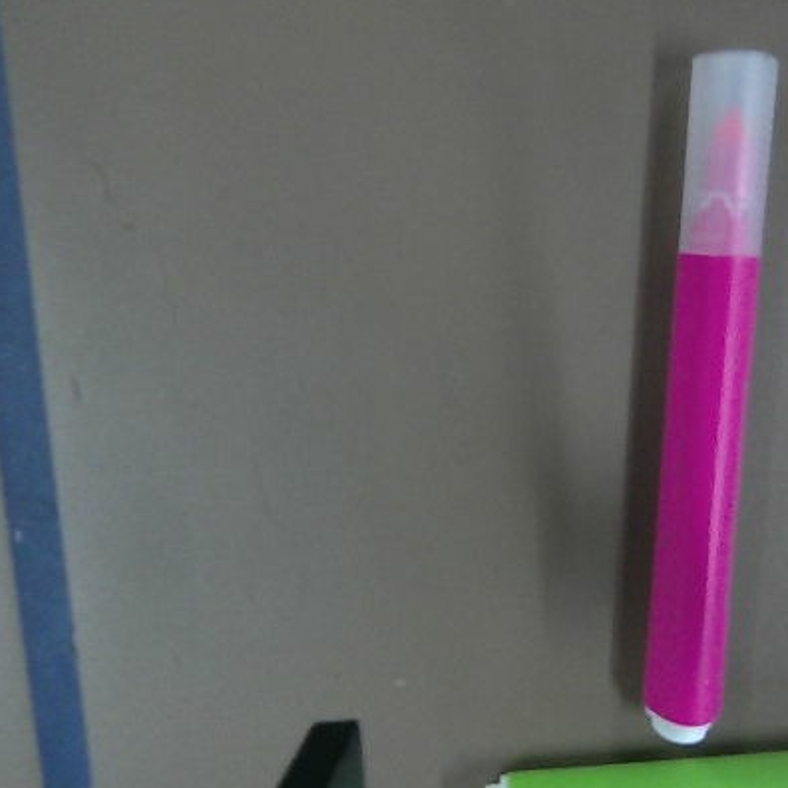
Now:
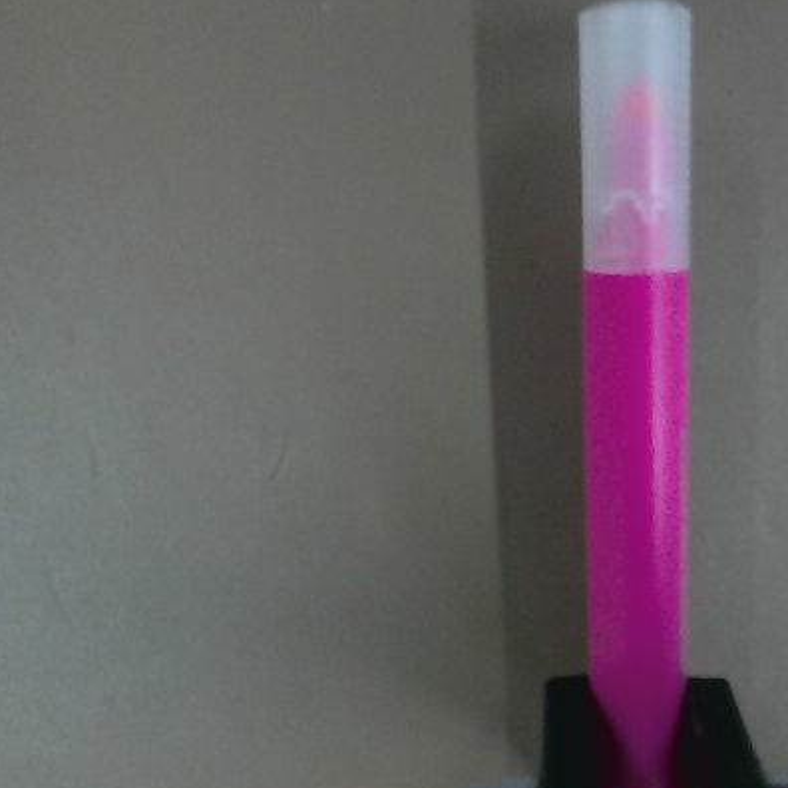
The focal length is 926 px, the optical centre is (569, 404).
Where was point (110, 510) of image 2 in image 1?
[313, 423]
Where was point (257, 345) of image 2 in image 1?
[440, 285]
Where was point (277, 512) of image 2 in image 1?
[450, 427]
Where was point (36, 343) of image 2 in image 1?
[260, 280]
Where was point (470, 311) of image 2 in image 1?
[617, 258]
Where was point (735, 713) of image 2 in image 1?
on the gripper
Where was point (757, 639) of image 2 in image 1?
out of view
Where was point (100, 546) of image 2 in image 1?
[303, 453]
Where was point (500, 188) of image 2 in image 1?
[646, 154]
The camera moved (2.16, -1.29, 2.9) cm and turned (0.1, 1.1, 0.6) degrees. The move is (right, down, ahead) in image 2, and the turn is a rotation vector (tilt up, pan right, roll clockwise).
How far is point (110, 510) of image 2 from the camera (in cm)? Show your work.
Match in image 1: (313, 423)
Lens distortion: small
With the camera's turn undone = (313, 423) rotated by (-0.1, -1.1, -0.6) degrees = (294, 428)
Shift in x = 294 - 110 = 184 px
Pixels from centre = 294 - 569 = -275 px
Depth = (focal length × move right - pixels from centre × move ahead) / shift = (926 × 2.16 - (-275) × 2.9) / 184 = (2000.16 - (-797.5)) / 184 = 2797.66 / 184 = 15.2 cm
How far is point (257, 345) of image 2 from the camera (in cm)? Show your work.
Match in image 1: (440, 285)
Lens distortion: small
With the camera's turn undone = (440, 285) rotated by (-0.1, -1.1, -0.6) degrees = (421, 288)
Shift in x = 421 - 257 = 164 px
Pixels from centre = 421 - 569 = -148 px
Depth = (focal length × move right - pixels from centre × move ahead) / shift = (926 × 2.16 - (-148) × 2.9) / 164 = (2000.16 - (-429.2)) / 164 = 2429.36 / 164 = 14.8 cm
